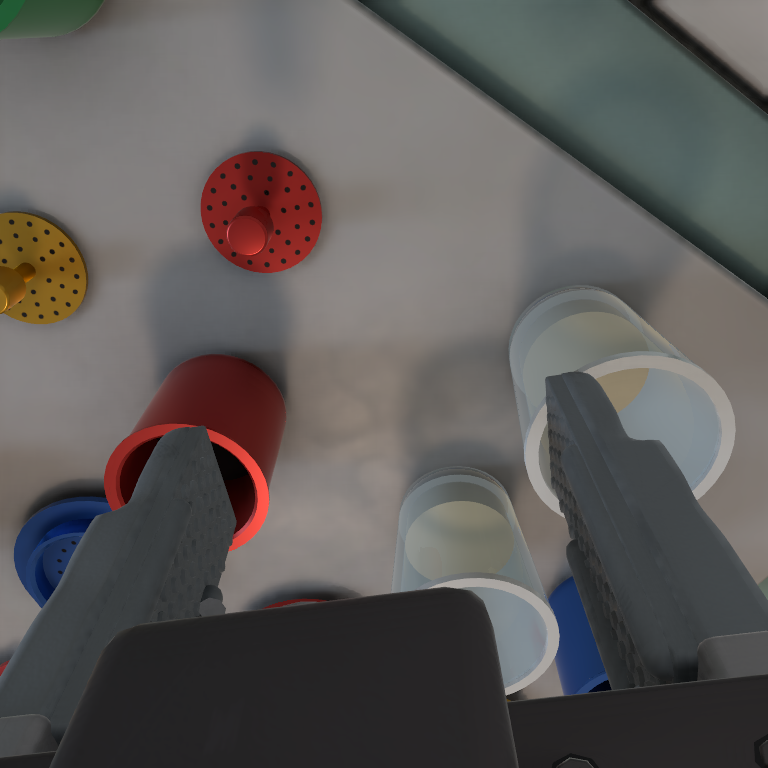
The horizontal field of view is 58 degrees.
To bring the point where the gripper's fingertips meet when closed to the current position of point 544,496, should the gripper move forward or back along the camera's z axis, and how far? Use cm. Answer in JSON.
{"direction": "forward", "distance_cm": 4.9}

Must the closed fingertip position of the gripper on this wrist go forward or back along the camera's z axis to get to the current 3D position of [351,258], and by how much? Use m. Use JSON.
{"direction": "forward", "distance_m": 0.090}

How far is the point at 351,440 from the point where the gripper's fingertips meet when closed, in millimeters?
127

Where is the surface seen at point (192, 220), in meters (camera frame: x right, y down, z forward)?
(-0.067, -0.057, 0.242)

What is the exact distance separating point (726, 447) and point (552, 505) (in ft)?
0.17

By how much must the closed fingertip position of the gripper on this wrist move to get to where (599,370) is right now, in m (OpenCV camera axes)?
(0.059, -0.019, 0.030)

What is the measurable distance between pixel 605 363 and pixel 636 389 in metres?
0.07

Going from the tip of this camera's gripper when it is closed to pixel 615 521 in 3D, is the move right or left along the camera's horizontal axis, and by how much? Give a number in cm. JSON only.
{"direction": "right", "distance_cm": 3.5}

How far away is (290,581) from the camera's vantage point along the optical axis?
320 millimetres

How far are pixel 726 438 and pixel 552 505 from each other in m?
0.05

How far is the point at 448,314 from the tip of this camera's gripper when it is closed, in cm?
11.1

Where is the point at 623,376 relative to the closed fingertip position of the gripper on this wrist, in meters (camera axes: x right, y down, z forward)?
(0.085, -0.018, 0.086)

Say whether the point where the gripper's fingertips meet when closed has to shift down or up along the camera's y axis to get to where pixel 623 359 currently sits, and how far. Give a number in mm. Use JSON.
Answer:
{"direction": "up", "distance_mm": 22}

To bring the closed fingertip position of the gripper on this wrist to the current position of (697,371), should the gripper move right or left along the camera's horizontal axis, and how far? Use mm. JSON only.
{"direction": "right", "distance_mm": 85}

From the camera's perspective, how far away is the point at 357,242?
0.804ft

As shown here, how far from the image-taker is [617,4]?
0.22 m

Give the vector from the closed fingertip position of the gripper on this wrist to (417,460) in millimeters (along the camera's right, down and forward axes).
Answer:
(14, 16, 130)

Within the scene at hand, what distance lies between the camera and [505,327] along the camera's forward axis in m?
0.26

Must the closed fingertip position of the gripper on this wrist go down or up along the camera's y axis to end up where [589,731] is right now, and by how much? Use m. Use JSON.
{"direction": "down", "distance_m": 0.017}

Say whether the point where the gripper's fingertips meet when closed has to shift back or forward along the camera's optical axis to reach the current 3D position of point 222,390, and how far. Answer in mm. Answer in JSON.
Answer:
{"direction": "forward", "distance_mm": 83}
